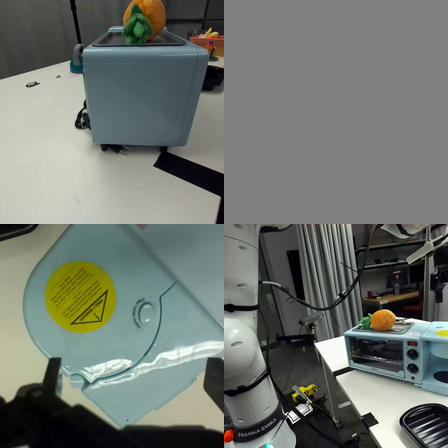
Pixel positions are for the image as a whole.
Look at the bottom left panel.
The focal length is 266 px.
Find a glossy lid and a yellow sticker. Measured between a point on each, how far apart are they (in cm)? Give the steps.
Glossy lid: at (130, 281), depth ~ 22.7 cm
Yellow sticker: at (80, 297), depth ~ 23.8 cm
Difference in the image plane ~ 4.4 cm
Depth difference = 23.8 - 22.7 = 1.1 cm
Distance = sqrt(difference in the image plane**2 + depth difference**2) = sqrt(4.4**2 + 1.1**2) = 4.5 cm
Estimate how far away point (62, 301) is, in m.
0.24
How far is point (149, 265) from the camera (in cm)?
22.2
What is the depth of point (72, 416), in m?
0.09
